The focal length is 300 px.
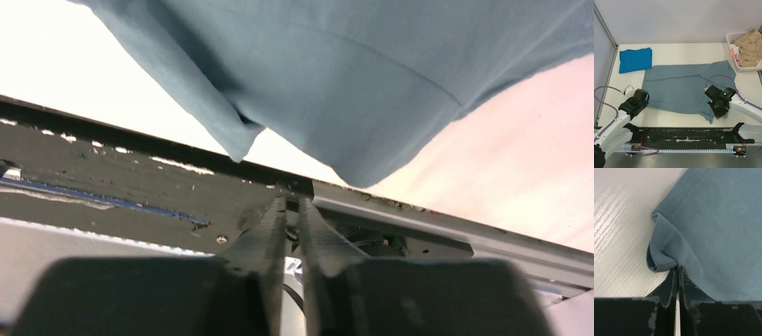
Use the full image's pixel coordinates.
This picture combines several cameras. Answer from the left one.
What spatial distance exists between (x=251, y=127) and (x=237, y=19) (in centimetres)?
5.7

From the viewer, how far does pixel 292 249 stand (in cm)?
28.4

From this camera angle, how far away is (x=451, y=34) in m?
0.143

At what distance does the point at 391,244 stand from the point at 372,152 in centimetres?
10.6

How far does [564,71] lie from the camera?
16.1cm

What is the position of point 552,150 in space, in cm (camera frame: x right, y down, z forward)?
(17.4, -1.3, 20.3)

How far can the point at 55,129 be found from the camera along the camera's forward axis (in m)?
0.190

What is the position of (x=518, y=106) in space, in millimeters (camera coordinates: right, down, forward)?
(132, -37, 177)

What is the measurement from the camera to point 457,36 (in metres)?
0.143

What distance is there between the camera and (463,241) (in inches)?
11.06

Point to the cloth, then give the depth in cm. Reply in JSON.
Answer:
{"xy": [336, 70], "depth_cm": 15.8}

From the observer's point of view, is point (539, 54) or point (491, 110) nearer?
point (539, 54)

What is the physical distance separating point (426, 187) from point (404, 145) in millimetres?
71

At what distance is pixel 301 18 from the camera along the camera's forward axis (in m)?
0.142

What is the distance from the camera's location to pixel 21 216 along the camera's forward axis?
9.91 inches

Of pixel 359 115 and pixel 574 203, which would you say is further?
pixel 574 203

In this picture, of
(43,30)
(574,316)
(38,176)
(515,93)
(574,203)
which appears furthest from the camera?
(574,203)
